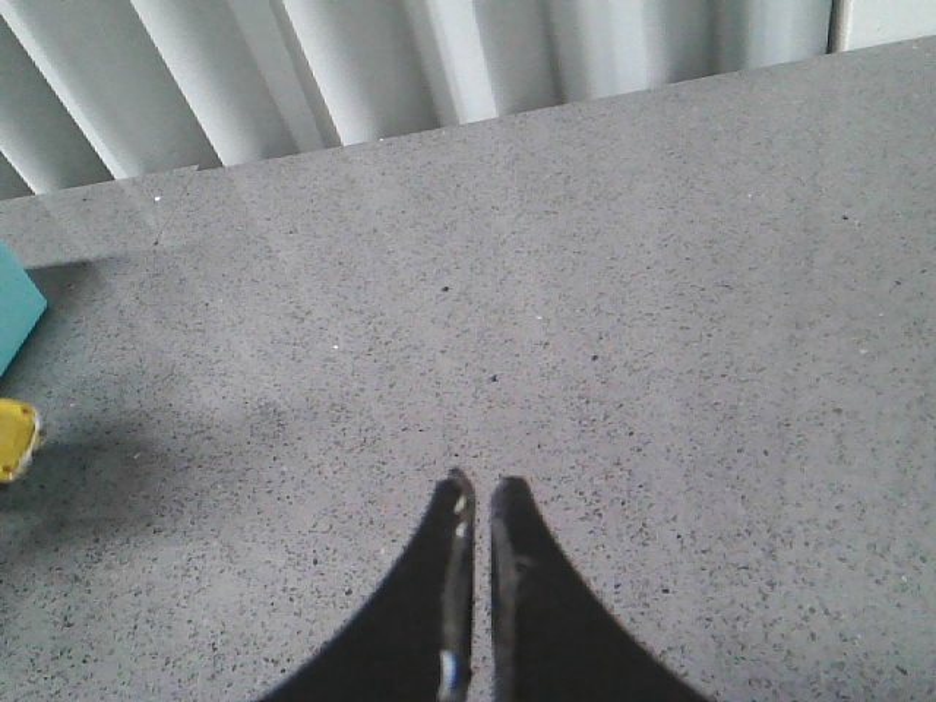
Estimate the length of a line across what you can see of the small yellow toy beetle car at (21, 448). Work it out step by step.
Real size: about 4.2 cm
Opposite edges: (21, 401), (21, 476)
Apparent size = 476 - 401 = 75 px
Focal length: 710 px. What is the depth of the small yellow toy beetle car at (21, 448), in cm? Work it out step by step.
Distance from the camera = focal length * real size / apparent size = 710 * 4.2 / 75 = 39.8 cm
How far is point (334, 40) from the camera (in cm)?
60.6
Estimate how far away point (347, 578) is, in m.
0.35
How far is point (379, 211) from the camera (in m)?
0.57
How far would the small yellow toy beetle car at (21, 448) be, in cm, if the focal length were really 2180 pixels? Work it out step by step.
Distance from the camera = focal length * real size / apparent size = 2180 * 4.2 / 75 = 122.1 cm
